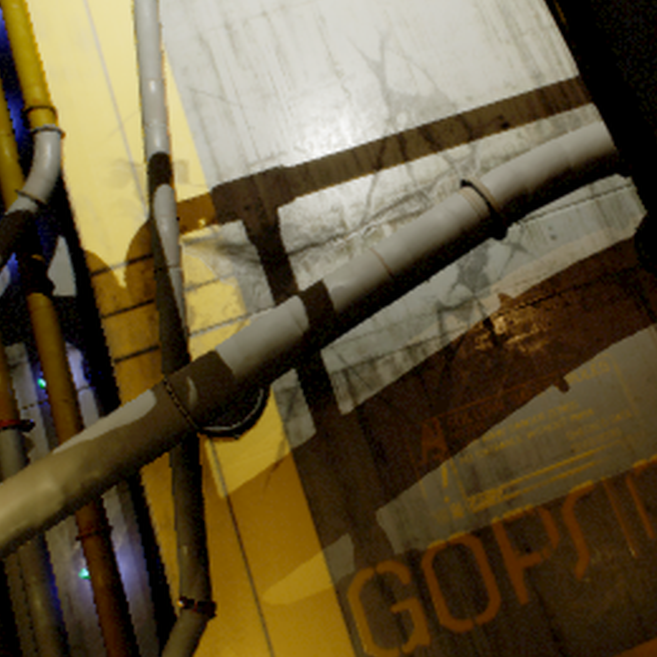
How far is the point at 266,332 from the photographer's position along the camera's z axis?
6704 mm

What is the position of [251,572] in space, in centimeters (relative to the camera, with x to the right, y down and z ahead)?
(-61, 214, 737)

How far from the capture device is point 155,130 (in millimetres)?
8206

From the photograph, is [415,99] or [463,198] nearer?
[463,198]

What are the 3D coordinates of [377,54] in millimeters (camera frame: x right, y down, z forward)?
(587, -2992, 8768)

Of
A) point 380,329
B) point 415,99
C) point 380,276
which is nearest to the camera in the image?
point 380,276

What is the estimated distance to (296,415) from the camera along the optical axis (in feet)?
25.4

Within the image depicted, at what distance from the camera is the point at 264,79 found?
8.83m

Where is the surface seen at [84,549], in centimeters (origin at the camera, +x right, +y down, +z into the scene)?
(-208, 195, 770)

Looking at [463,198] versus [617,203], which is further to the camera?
[617,203]

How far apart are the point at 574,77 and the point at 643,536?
4835mm

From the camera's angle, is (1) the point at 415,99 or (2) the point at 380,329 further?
(1) the point at 415,99

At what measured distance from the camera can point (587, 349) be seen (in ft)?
24.7

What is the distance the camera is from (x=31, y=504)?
6.57 m

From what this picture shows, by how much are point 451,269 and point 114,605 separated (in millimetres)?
4284

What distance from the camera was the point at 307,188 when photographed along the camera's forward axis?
840cm

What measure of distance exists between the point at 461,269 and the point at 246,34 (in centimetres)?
359

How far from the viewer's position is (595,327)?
24.9ft

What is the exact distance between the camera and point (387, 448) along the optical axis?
7519 millimetres

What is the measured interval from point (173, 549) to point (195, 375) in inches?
71.6

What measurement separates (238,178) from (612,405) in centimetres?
440

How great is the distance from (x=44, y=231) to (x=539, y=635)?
6.43 m

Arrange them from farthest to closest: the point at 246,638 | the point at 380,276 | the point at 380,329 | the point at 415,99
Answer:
the point at 415,99 > the point at 380,329 > the point at 246,638 > the point at 380,276
